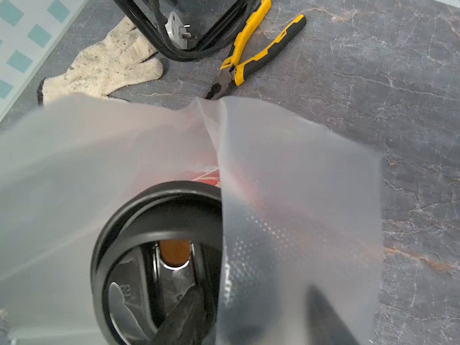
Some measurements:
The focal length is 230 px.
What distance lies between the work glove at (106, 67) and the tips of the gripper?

413 millimeters

